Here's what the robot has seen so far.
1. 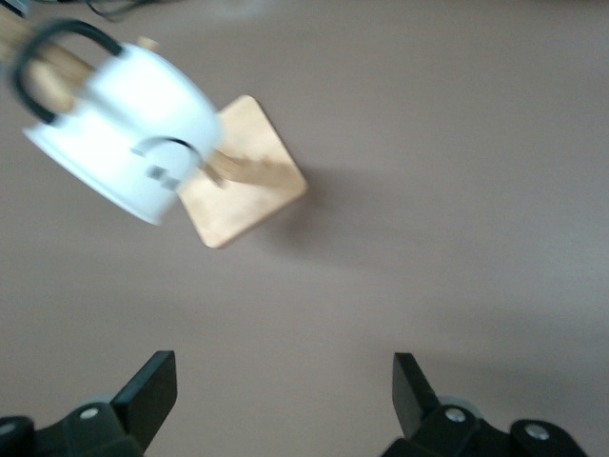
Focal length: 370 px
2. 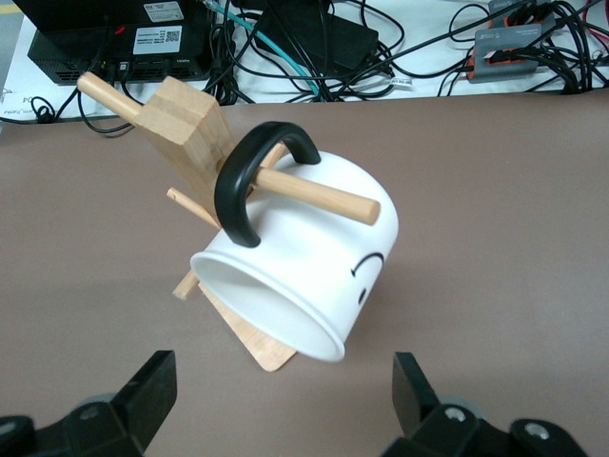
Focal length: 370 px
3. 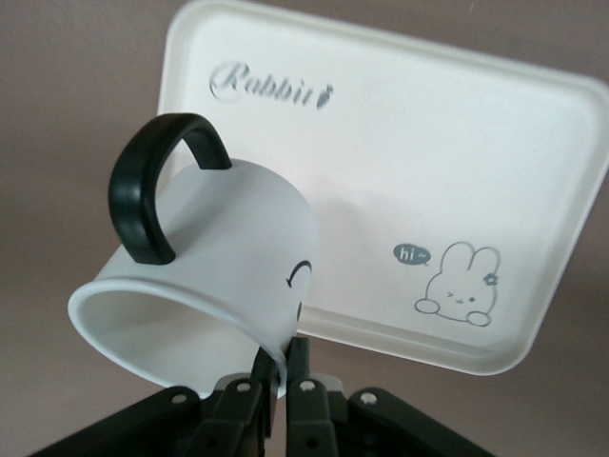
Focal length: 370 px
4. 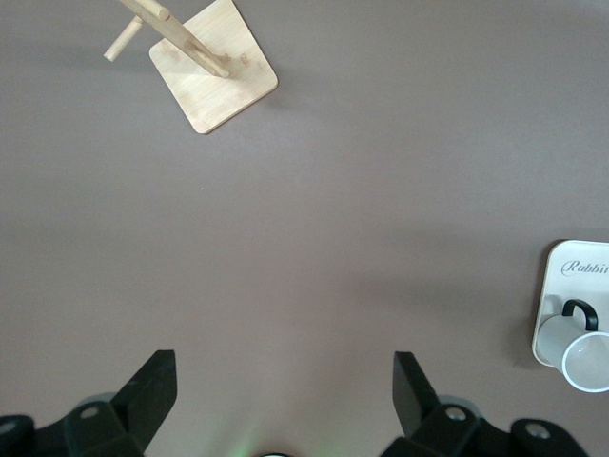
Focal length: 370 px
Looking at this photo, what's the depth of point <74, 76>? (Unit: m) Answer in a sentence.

From the viewpoint of this photo, point <74, 76> is 0.627 m away.

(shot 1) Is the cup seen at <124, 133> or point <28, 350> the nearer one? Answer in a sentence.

Out of the cup seen at <124, 133> and point <28, 350>, closest to the camera is the cup seen at <124, 133>.

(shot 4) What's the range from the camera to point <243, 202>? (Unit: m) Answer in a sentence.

The depth of point <243, 202> is 0.638 m.

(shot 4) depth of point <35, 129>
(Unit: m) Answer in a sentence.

Point <35, 129> lies at roughly 0.646 m from the camera.

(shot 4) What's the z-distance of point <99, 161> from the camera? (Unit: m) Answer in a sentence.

Judging by eye, point <99, 161> is 0.647 m from the camera.

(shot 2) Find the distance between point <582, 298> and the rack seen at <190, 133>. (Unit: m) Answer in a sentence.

The direct distance between point <582, 298> and the rack seen at <190, 133> works out to 0.498 m.

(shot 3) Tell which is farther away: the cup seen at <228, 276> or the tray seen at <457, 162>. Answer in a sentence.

Between the cup seen at <228, 276> and the tray seen at <457, 162>, the object deeper in the scene is the tray.

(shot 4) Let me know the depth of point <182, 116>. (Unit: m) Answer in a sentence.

Point <182, 116> lies at roughly 0.624 m from the camera.

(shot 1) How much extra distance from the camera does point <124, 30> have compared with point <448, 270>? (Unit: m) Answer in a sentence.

The camera's distance to point <124, 30> is greater than its distance to point <448, 270> by 0.138 m.

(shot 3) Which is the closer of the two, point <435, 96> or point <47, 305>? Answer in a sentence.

Depth-wise, of point <435, 96> and point <47, 305>, the nearer is point <435, 96>.

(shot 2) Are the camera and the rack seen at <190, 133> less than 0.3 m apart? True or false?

true

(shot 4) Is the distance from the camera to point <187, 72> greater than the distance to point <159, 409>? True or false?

true

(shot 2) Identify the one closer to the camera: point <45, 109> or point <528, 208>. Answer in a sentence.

Point <45, 109> and point <528, 208> differ in depth, and the closer of them is point <528, 208>.

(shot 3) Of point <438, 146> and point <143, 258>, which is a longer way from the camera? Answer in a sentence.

Comparing how far point <438, 146> and point <143, 258> are from the camera, the farther is point <438, 146>.

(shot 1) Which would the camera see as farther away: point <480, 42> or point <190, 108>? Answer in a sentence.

Of point <480, 42> and point <190, 108>, the camera is farther from point <480, 42>.

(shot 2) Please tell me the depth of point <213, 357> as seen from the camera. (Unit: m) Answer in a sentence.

Point <213, 357> has a depth from the camera of 0.445 m.

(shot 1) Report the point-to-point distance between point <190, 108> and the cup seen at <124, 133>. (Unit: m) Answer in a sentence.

The distance of point <190, 108> from the cup seen at <124, 133> is about 0.043 m.

